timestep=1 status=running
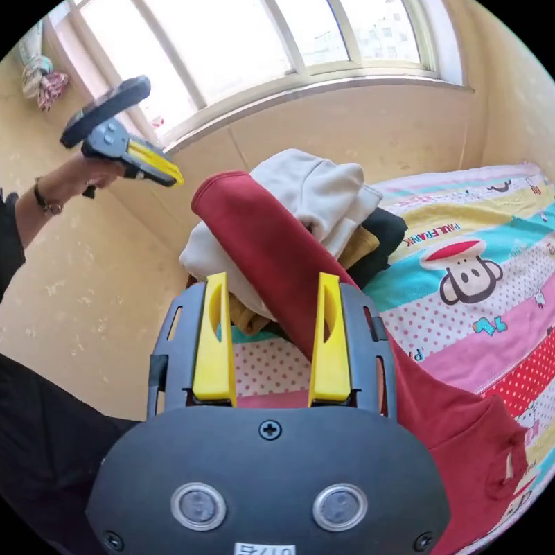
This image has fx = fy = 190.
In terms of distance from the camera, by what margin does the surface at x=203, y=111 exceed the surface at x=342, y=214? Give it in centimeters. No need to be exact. 41 centimeters
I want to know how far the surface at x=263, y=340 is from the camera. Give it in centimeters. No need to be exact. 33 centimeters
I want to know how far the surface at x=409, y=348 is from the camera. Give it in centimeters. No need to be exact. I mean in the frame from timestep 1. 25 centimeters
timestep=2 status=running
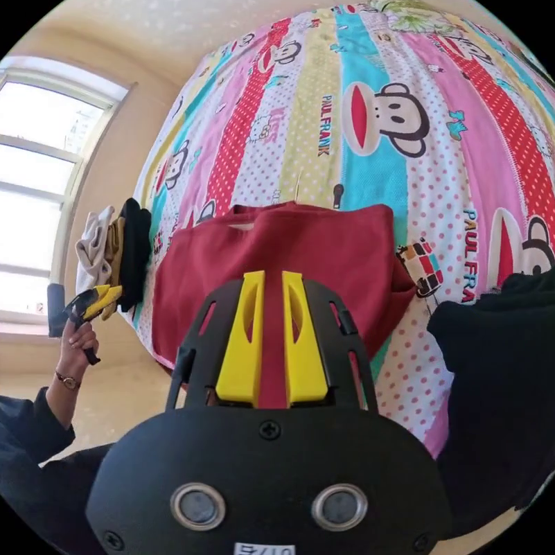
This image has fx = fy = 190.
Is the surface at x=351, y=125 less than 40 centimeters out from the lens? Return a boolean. True
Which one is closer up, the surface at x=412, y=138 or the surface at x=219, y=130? The surface at x=412, y=138
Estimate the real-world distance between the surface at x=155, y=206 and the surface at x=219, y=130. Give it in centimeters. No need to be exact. 32 centimeters
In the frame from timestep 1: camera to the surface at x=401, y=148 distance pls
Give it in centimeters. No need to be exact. 67 centimeters
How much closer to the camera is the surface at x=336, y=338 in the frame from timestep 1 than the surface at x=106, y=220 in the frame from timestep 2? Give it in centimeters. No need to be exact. 35 centimeters
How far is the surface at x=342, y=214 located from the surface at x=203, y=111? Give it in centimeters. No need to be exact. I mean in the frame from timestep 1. 86 centimeters
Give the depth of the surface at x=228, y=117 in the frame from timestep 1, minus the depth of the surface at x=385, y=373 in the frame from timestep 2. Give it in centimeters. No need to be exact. 37 centimeters
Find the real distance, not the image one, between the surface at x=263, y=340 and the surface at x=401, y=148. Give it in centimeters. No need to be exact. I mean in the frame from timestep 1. 98 centimeters
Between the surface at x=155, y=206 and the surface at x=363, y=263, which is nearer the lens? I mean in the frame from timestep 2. The surface at x=363, y=263
